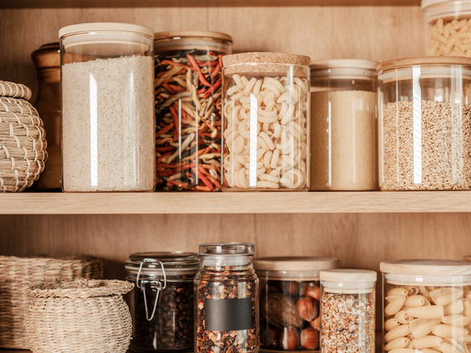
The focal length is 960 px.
<question>How far would I have to move to get from the spot at (10, 199) to the jar of dried pasta at (188, 110) in a straight line?</question>
<answer>22.2 cm</answer>
<question>How far back from the lens is the jar of oats at (428, 125)?</question>
<answer>103.2 cm</answer>
<question>So how far away from us is the jar of dried pasta at (188, 110) in this picture?</question>
<answer>108.6 cm</answer>
